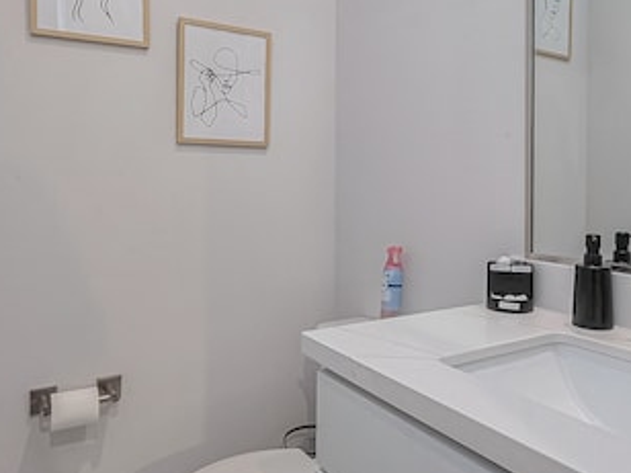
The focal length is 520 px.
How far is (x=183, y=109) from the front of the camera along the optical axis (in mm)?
1425

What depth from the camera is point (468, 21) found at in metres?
1.20

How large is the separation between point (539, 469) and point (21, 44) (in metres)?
1.34

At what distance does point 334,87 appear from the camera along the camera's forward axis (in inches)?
66.4

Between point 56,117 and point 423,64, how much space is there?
3.10 ft

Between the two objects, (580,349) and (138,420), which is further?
(138,420)

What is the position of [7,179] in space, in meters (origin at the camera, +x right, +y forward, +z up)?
(-0.73, 1.24, 0.14)

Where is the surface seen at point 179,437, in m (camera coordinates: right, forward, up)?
(-0.38, 1.52, -0.55)

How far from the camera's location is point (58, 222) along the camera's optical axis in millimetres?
1303

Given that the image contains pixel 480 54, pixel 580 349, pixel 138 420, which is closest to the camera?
pixel 580 349

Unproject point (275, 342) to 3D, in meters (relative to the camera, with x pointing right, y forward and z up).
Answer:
(-0.12, 1.66, -0.32)

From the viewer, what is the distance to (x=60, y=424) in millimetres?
1287

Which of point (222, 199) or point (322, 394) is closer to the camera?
point (322, 394)

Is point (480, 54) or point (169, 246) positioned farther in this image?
point (169, 246)

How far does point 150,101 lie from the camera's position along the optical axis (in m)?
1.38

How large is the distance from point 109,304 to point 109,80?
22.8 inches

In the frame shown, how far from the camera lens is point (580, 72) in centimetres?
102

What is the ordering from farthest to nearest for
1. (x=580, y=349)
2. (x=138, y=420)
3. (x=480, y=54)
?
(x=138, y=420) → (x=480, y=54) → (x=580, y=349)

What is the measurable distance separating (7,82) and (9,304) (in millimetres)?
525

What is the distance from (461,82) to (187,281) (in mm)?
917

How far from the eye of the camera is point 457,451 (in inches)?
24.4

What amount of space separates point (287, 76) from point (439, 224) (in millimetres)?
680

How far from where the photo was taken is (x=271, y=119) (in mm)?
1587
